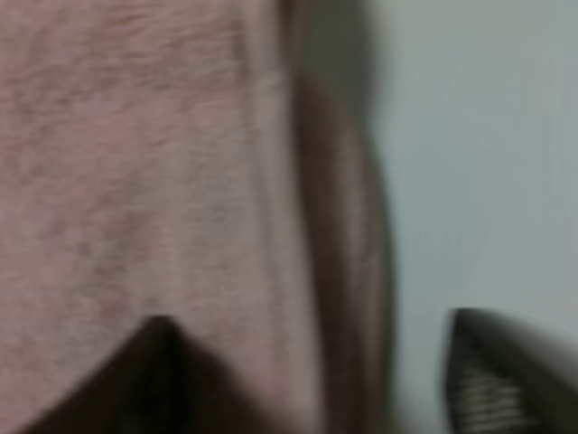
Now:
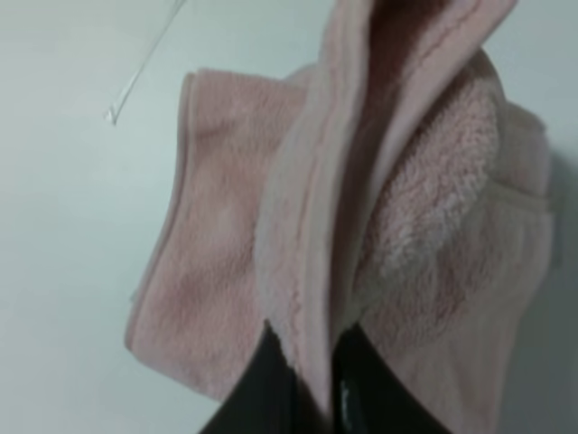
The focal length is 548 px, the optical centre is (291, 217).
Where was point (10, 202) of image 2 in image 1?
out of view
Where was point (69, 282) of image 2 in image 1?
out of view
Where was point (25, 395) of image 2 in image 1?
out of view
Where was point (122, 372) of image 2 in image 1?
out of view
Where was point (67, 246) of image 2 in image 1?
out of view
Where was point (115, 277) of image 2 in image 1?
out of view
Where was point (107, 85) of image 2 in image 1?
out of view
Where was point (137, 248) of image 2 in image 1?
out of view
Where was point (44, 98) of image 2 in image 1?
out of view
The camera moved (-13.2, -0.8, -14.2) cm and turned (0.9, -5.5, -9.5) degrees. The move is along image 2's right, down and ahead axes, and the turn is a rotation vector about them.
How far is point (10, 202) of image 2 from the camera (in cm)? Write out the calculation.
In image 1: out of view, so can't triangulate
Depth: about 33.8 cm
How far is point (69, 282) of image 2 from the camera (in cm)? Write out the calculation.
In image 1: out of view, so can't triangulate
Depth: about 32.6 cm
